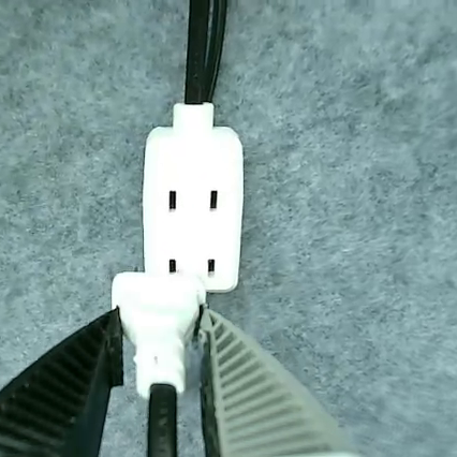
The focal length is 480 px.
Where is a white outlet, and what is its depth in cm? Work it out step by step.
Location: (193, 204)
Endpoints: (143, 197), (242, 197)
Size in pixels = 242 - 143 = 99 px
True size ≈ 3.0 cm
Distance = focal length · true size / size in pixels = 480 · 3.0 / 99 = 14.5 cm
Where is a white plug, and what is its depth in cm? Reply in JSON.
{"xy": [155, 317], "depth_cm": 12.8}
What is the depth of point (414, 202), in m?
0.161
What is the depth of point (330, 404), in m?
0.192
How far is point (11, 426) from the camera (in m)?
0.088
